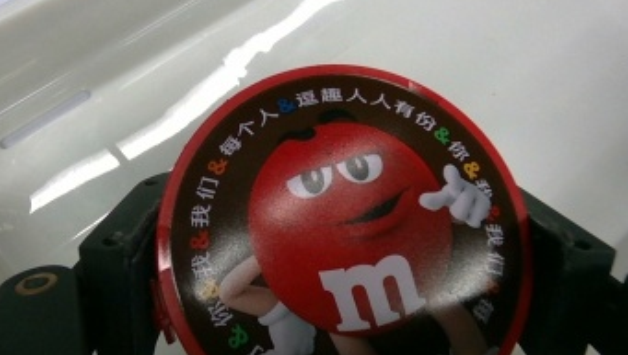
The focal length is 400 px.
The Euclidean distance from the red lid at (343, 227) to point (597, 194) measures 160 millimeters.
Relative to the camera, the red lid at (343, 227) sits at a depth of 67 millimeters.
As far as I can tell, point (323, 151) is 68 millimeters from the camera.
Point (323, 151) and point (422, 333) are 34 millimeters apart.
Looking through the camera, point (113, 17) is about 135 millimeters away.
